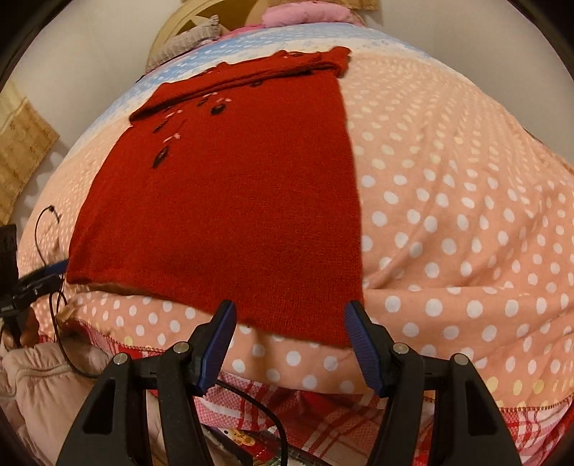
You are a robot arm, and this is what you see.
[INFO] range point x=344, y=376 to point x=320, y=227 (m): 0.081
[INFO] range point x=370, y=101 to point x=180, y=353 (m): 0.236
[INFO] range point x=375, y=296 to point x=240, y=113 (m): 0.197
